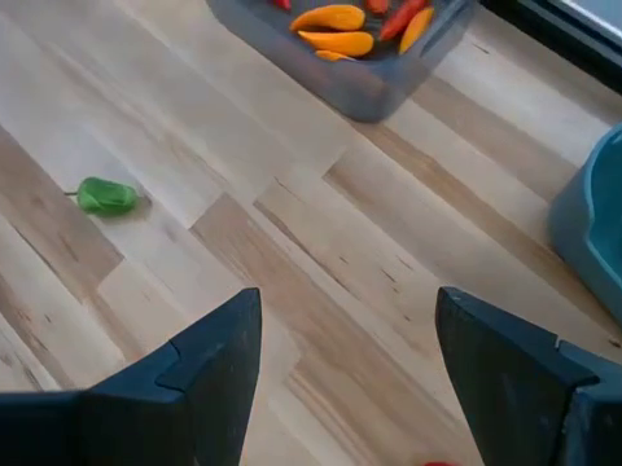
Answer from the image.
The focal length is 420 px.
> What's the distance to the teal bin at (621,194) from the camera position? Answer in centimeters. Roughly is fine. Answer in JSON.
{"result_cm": 27}
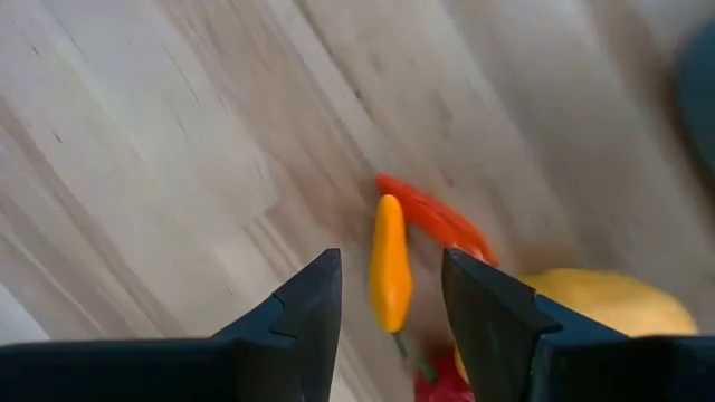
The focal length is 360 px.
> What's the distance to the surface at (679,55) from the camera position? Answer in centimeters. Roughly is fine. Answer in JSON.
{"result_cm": 13}
